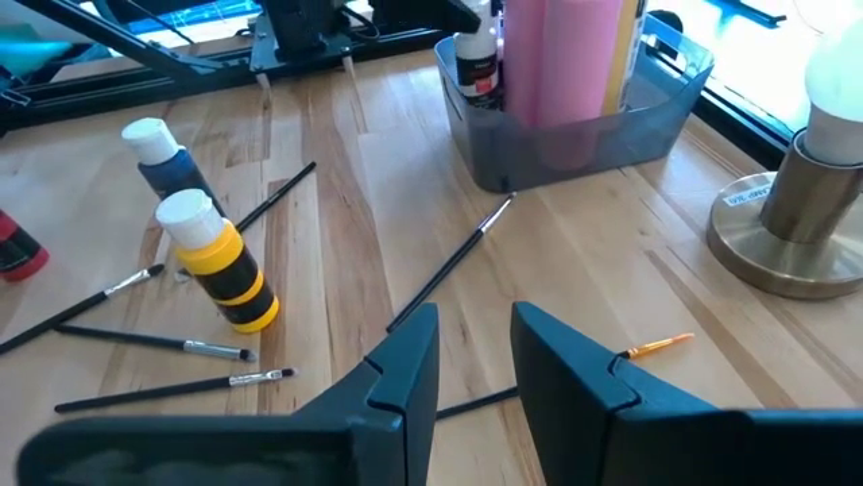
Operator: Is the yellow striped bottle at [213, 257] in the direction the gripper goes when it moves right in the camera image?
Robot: no
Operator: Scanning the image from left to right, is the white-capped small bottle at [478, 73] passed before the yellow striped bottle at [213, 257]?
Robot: no
